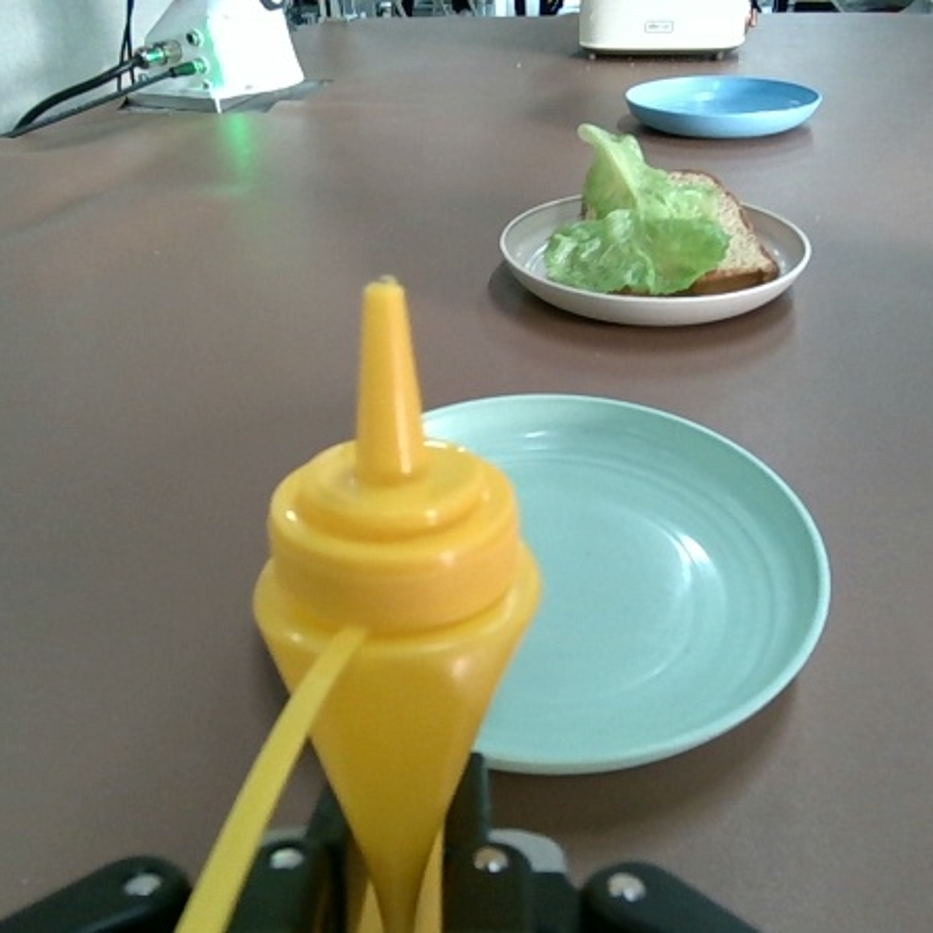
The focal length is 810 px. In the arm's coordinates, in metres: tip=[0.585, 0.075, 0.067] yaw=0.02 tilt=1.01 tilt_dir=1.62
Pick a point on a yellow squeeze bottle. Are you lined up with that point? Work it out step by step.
Yellow squeeze bottle: pixel (400, 544)
Where the gripper would land if it went straight down: (414, 800)
Offset right in the image ≈ 0.006 m
Offset up in the image ≈ -0.010 m (as if seen from straight overhead; perspective puts the point's pixel above the landing spot)
Image right, in the arm's axes = (cos(yaw), sin(yaw)) = (cos(0.02), sin(0.02)) = (1.000, 0.020)
Image up, in the arm's axes = (-sin(yaw), cos(yaw)) = (-0.020, 1.000)
Move = offset right × image right + offset up × image up = 0.006 × (1.000, 0.020) + (-0.010) × (-0.020, 1.000) = (0.006, -0.010) m
New position = tip + move = (0.585, 0.075) + (0.006, -0.010) = (0.591, 0.065) m
Distance to move = √(0.006² + (-0.010)²) = 0.012 m
Lined up (within 0.02 m)? 0.012 < 0.02, so yes
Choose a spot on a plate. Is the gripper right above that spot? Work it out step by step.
Plate: pixel (683, 563)
Where the gripper would land if it went straight down: (414, 800)
Offset right in the image ≈ 0.093 m
Offset up in the image ≈ 0.140 m
Image right, in the arm's axes = (cos(yaw), sin(yaw)) = (cos(0.02), sin(0.02)) = (1.000, 0.020)
Image up, in the arm's axes = (-sin(yaw), cos(yaw)) = (-0.020, 1.000)
Move = offset right × image right + offset up × image up = 0.093 × (1.000, 0.020) + 0.140 × (-0.020, 1.000) = (0.090, 0.142) m
New position = tip + move = (0.585, 0.075) + (0.090, 0.142) = (0.675, 0.217) m
Distance to move = √(0.090² + 0.142²) = 0.168 m
Lined up (within 0.02 m)? 0.168 ≥ 0.02, so no
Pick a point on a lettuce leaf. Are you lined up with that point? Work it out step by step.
Lettuce leaf: pixel (651, 235)
Where the gripper would land if it went straight down: (414, 800)
Offset right in the image ≈ 0.127 m
Offset up in the image ≈ 0.400 m
Image right, in the arm's axes = (cos(yaw), sin(yaw)) = (cos(0.02), sin(0.02)) = (1.000, 0.020)
Image up, in the arm's axes = (-sin(yaw), cos(yaw)) = (-0.020, 1.000)
Move = offset right × image right + offset up × image up = 0.127 × (1.000, 0.020) + 0.400 × (-0.020, 1.000) = (0.119, 0.403) m
New position = tip + move = (0.585, 0.075) + (0.119, 0.403) = (0.704, 0.478) m
Distance to move = √(0.119² + 0.403²) = 0.420 m
Lined up (within 0.02 m)? 0.420 ≥ 0.02, so no
